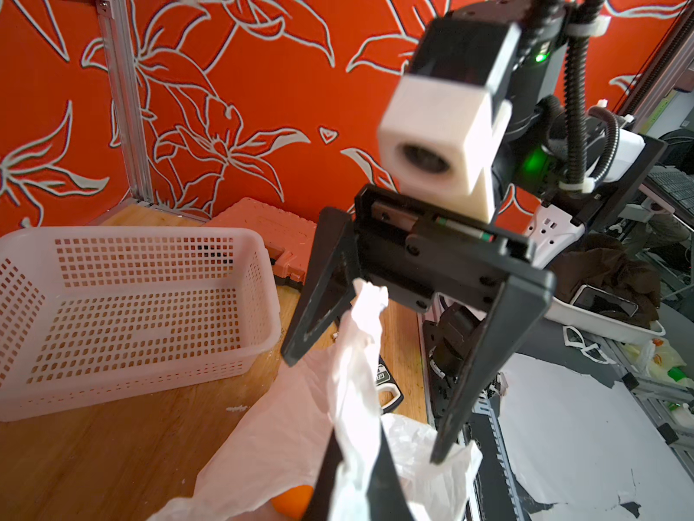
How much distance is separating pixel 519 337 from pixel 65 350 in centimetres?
56.8

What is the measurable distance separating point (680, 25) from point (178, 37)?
924 mm

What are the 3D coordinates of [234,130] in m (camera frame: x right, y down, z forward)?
(-0.257, -0.281, 0.676)

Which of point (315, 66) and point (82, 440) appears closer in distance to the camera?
point (82, 440)

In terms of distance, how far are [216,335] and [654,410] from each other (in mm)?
902

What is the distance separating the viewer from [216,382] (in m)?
0.45

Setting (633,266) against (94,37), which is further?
(633,266)

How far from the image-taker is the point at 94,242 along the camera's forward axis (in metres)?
0.48

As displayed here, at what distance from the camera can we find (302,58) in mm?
579

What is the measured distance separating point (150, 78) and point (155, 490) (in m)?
0.71

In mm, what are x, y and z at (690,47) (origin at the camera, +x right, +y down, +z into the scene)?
(598, -347, 470)

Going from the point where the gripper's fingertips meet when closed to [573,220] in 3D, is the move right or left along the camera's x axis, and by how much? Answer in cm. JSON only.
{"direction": "right", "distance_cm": 31.9}

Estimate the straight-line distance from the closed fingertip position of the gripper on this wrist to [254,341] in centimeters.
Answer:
40.9

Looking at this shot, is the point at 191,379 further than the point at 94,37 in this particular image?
No

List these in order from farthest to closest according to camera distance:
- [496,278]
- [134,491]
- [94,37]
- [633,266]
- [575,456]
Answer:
[633,266] > [94,37] > [575,456] > [134,491] > [496,278]

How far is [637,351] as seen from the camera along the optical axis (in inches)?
29.05

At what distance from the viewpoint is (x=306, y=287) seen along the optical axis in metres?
0.15

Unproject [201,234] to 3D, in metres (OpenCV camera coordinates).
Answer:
(-0.261, -0.045, 0.537)

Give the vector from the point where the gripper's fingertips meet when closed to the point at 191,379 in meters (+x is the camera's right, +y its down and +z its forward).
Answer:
(-0.218, 0.106, 0.321)

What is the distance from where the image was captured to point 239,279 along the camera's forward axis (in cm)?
58.3

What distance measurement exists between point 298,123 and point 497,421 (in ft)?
2.23

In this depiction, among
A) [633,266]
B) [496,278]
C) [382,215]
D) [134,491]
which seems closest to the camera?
[496,278]

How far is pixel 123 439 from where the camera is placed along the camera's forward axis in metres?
0.37

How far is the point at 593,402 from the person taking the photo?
58.8 cm

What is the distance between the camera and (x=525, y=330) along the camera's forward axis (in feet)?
0.42

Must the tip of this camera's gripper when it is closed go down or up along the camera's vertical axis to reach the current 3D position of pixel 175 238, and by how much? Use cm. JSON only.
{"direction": "up", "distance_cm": 8.5}

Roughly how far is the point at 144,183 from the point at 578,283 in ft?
3.72
